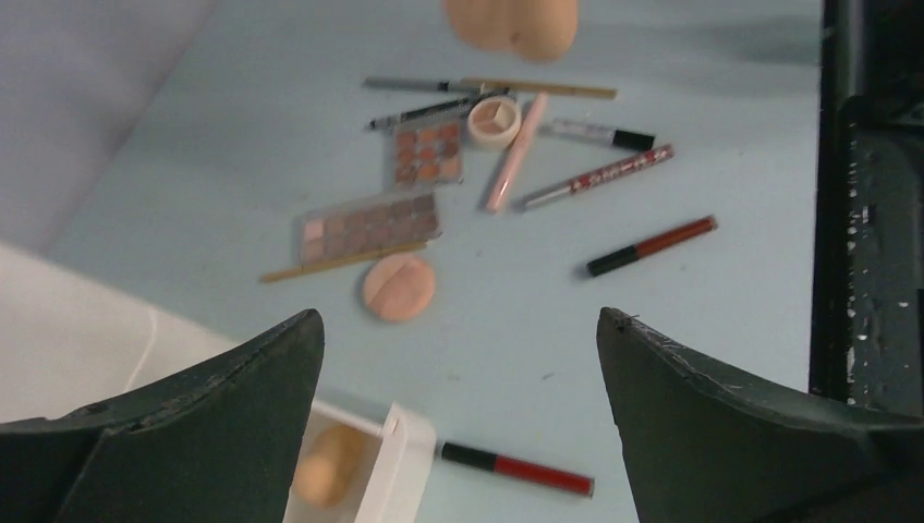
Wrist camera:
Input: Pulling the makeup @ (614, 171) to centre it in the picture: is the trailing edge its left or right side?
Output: right
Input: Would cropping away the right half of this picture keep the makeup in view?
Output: no
